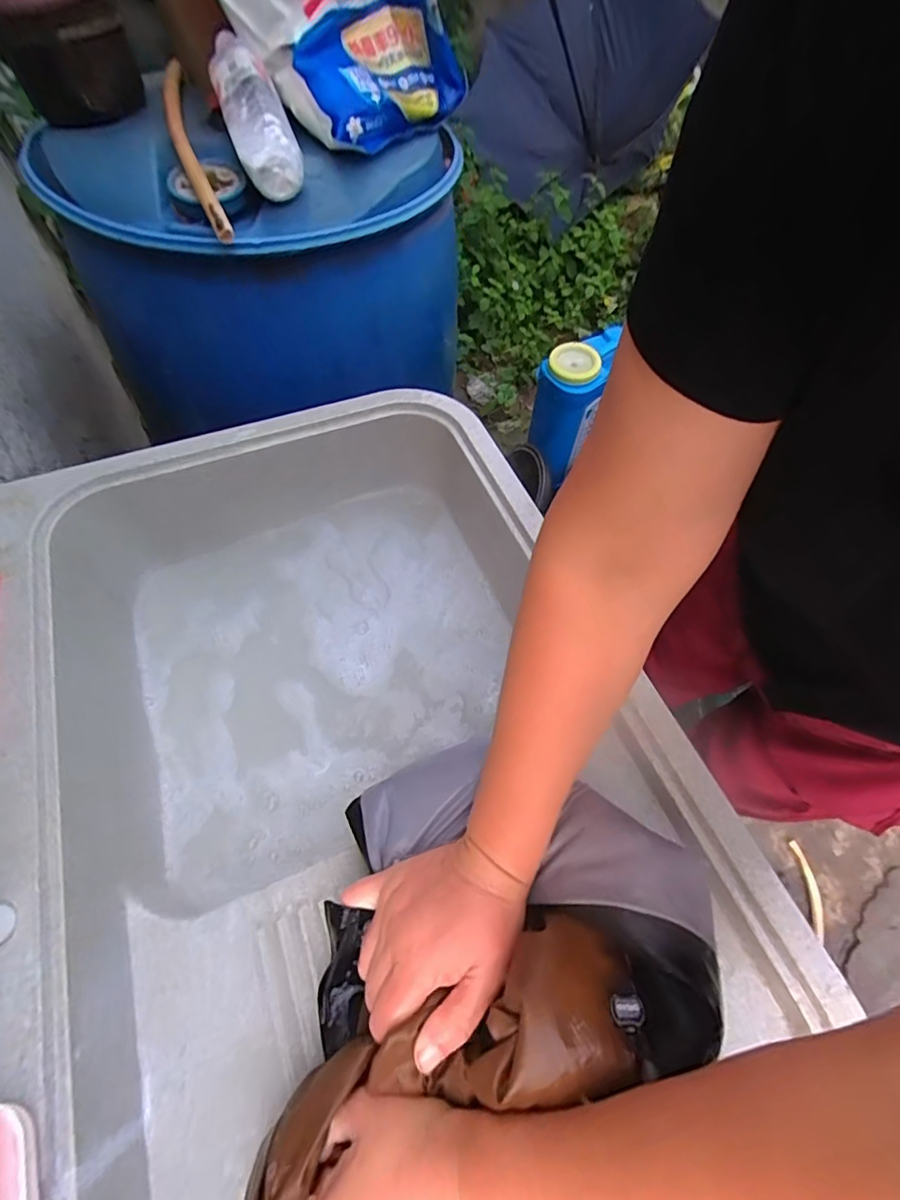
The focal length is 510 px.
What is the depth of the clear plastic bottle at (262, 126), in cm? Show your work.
Opposite edges: (221, 31), (290, 200)
True size ~ 20.4 cm
Apparent size = sqrt((290 - 221)**2 + (200 - 31)**2) = 183 px
Depth = focal length * true size / apparent size = 510 * 20.4 / 183 = 56.9 cm
